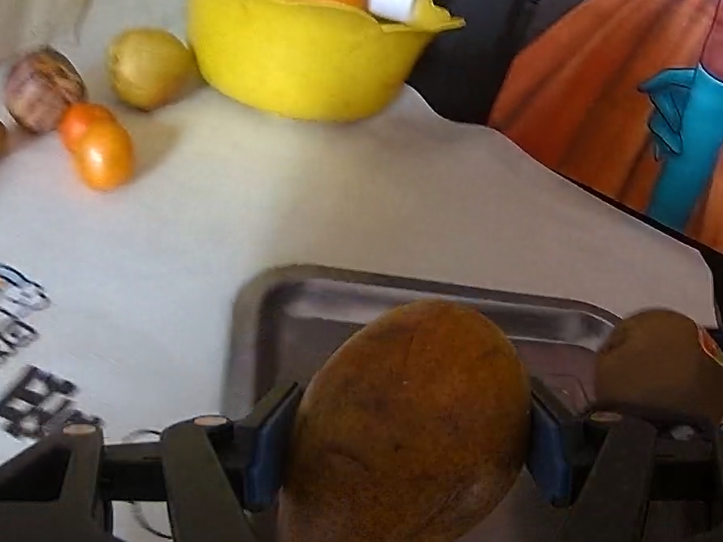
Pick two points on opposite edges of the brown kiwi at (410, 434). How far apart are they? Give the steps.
Physical size ≈ 4.9 cm
Endpoints: (291, 428), (528, 441)
Apparent size = √((528 − 291)² + (441 − 428)²) = 237 px
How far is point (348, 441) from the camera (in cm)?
11.0
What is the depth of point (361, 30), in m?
0.352
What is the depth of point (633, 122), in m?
0.723
